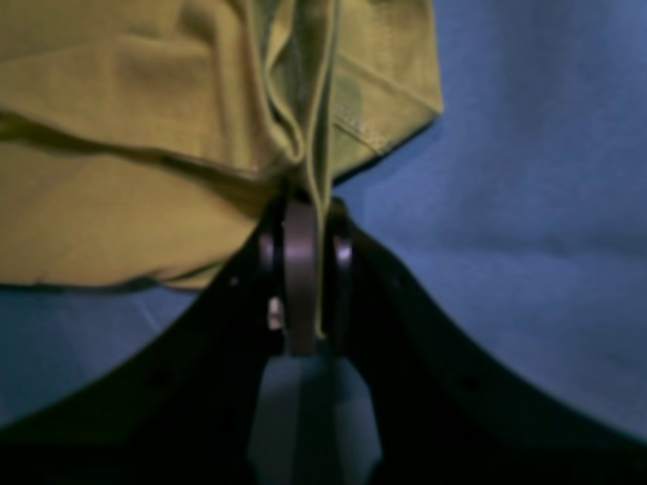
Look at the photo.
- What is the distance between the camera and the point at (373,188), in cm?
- Approximately 12.8 centimetres.
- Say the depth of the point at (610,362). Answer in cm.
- Somewhere near 10.4 centimetres.
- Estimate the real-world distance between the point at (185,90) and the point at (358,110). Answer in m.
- 0.064 metres
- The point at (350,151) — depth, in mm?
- Approximately 111 millimetres.
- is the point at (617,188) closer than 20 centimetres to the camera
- Yes.
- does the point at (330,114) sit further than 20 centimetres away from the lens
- No.
